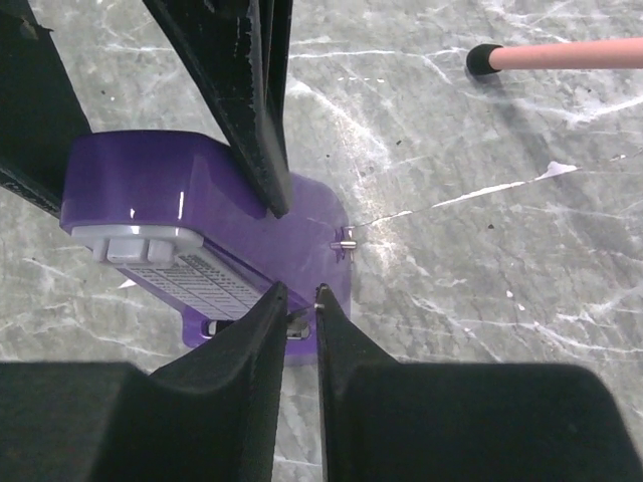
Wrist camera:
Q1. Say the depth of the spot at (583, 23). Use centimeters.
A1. 31.0 cm or so.

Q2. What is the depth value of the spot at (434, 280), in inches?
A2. The spot at (434, 280) sits about 11.3 in away.

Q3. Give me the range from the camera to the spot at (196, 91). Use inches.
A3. That's 13.1 in.

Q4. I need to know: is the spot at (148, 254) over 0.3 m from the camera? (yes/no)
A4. no

